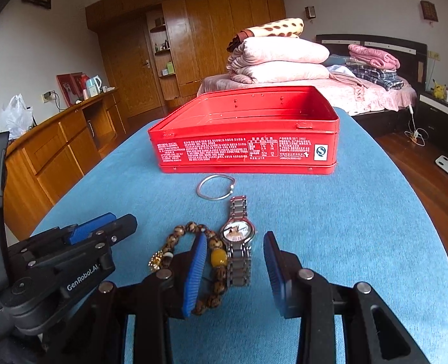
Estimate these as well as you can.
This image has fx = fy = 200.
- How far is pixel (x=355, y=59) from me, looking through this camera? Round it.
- The distance from the camera to pixel (x=355, y=59) is 1.24 m.
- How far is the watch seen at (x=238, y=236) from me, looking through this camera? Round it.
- The distance from the camera to the watch seen at (x=238, y=236) is 0.16 m.
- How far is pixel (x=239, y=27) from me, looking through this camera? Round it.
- The distance from the camera to pixel (x=239, y=27) is 2.78 m.
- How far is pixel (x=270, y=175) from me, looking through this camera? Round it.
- The distance from the camera to pixel (x=270, y=175) is 0.24 m.
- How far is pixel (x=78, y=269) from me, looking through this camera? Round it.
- The distance from the camera to pixel (x=78, y=269) is 0.08 m.
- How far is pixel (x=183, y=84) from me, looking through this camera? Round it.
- The distance from the camera to pixel (x=183, y=84) is 3.16 m.
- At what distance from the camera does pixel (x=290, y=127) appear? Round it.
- The scene depth at pixel (x=290, y=127) is 0.20 m.
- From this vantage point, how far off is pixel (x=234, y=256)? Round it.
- The range from the camera to pixel (x=234, y=256) is 0.15 m.
